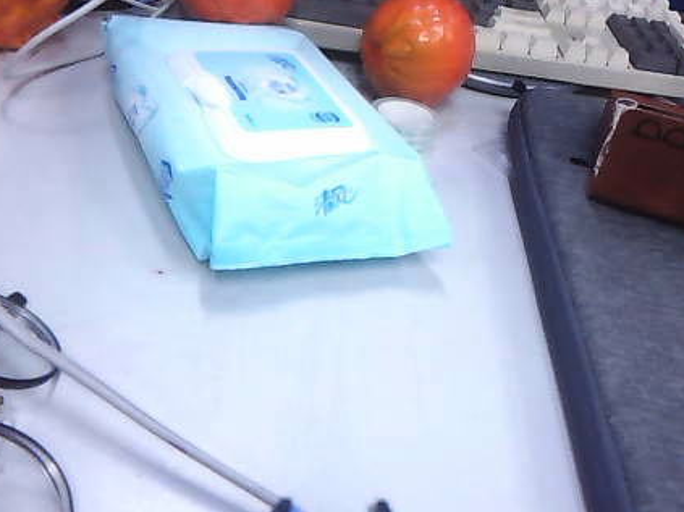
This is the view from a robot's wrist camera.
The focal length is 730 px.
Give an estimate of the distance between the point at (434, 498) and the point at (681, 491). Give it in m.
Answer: Straight line: 0.087 metres.
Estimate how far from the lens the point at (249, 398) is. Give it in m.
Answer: Roughly 0.281 metres from the viewpoint.
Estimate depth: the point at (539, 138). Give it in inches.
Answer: 17.2 inches or so.
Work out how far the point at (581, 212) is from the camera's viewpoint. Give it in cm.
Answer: Maybe 38.3 centimetres.
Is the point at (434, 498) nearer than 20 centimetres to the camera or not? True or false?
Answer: false
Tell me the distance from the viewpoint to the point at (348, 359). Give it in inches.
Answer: Roughly 12.0 inches.
